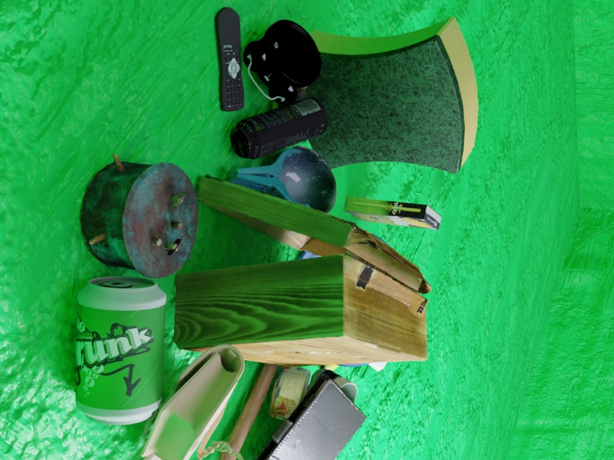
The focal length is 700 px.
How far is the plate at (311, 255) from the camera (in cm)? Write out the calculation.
Edge pixels: (300, 251), (375, 371)
Physical span ≈ 23.0 cm
Span in pixels = √((375 - 300)² + (371 - 251)²) = 142 px
Depth = focal length × physical span / span in pixels = 700 × 23.0 / 142 = 113.4 cm
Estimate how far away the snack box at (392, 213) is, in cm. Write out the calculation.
Edge pixels: (344, 208), (441, 219)
Physical span ≈ 17.0 cm
Span in pixels = √((441 - 344)² + (219 - 208)²) = 98 px
Depth = focal length × physical span / span in pixels = 700 × 17.0 / 98 = 121.4 cm
